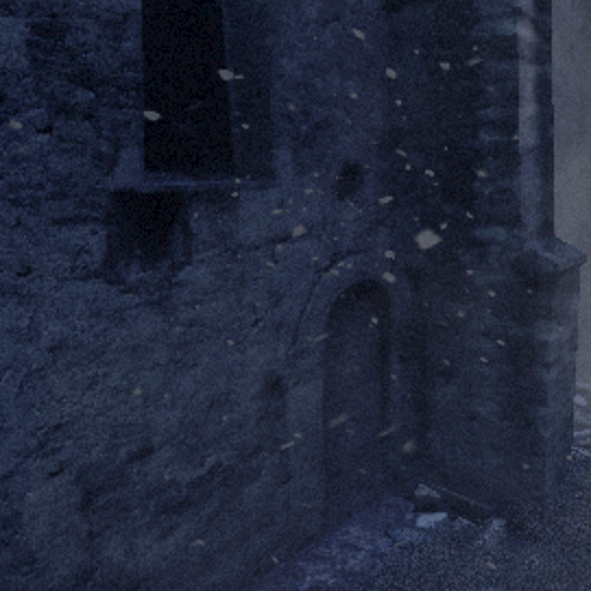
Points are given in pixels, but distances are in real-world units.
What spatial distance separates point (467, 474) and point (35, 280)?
3.66 metres

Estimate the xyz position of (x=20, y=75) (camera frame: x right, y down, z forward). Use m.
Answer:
(-1.31, -1.10, 3.62)

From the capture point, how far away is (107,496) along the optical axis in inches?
172

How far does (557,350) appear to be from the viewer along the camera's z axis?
16.9 feet

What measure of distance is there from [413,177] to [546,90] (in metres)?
1.29

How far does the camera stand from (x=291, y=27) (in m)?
4.80

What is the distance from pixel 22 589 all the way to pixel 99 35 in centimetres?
290

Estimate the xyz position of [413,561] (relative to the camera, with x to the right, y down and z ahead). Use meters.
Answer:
(0.84, 1.77, 4.90)

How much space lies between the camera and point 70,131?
3845 mm

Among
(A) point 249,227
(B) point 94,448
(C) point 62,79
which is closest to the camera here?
(C) point 62,79

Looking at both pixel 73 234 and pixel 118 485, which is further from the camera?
pixel 118 485

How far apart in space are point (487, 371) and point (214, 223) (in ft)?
8.04

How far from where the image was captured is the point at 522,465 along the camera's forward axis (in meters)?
5.38

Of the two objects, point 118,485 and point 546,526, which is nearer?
point 118,485

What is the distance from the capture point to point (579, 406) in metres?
7.71

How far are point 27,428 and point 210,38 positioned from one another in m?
2.64

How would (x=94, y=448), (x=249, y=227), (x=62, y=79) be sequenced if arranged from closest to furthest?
(x=62, y=79)
(x=94, y=448)
(x=249, y=227)

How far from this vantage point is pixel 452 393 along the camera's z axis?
5.74m

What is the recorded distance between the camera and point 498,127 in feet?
16.4

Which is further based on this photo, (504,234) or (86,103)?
(504,234)

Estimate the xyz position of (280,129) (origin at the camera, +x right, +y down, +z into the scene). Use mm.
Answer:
(-82, -1173, 4865)

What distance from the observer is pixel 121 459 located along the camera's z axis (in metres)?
4.38

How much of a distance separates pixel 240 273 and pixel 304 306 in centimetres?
68
